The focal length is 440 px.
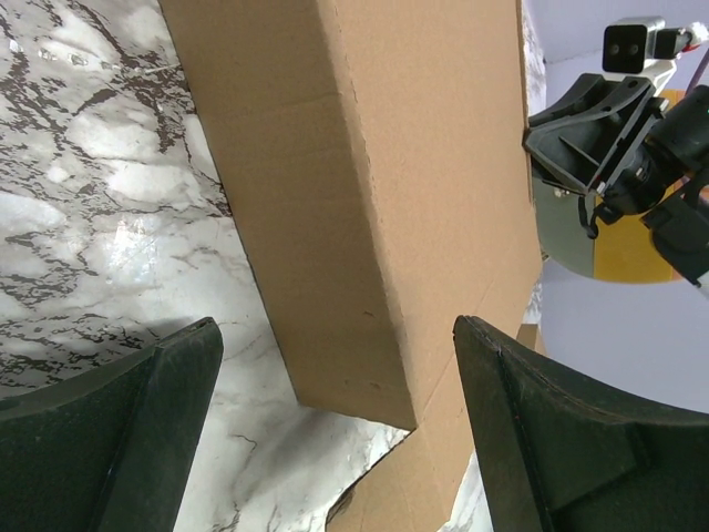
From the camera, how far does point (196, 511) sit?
157 mm

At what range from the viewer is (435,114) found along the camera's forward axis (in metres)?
0.18

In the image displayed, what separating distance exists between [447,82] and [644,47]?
28.7 centimetres

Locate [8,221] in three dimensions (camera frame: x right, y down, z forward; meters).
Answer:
(-0.088, -0.013, 0.108)

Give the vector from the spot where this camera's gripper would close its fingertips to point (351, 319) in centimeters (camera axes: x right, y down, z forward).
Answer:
(0.5, -0.1, 1.2)

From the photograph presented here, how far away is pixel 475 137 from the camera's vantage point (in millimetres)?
231

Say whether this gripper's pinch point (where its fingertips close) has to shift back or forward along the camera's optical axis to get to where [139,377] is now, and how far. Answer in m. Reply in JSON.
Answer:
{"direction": "back", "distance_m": 0.055}

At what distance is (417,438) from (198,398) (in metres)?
0.09

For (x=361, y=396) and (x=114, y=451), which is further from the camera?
(x=361, y=396)

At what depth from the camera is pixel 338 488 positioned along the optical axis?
0.24 meters

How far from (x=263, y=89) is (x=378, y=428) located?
0.21 m

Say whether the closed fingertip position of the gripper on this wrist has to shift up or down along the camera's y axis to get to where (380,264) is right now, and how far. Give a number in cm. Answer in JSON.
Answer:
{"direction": "up", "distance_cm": 2.1}

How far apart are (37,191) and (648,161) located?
0.45 m

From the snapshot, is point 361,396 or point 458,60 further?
point 458,60

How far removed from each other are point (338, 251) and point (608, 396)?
0.09 m

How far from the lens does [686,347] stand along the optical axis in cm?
70.0

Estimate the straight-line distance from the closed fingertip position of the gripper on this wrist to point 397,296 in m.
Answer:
0.02

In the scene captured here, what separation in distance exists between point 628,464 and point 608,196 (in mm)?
425

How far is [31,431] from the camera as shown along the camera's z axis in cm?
6.2

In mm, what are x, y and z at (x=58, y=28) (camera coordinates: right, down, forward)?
(-81, -66, 116)

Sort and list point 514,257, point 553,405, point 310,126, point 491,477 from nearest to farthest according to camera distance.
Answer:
point 553,405
point 491,477
point 310,126
point 514,257

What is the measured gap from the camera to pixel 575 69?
798 mm

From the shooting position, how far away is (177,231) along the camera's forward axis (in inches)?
5.85

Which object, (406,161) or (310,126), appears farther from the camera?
(406,161)

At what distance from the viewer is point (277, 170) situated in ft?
0.48

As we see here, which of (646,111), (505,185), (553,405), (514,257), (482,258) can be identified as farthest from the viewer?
(646,111)

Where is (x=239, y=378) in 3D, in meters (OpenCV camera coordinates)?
(-0.048, 0.043, 0.174)
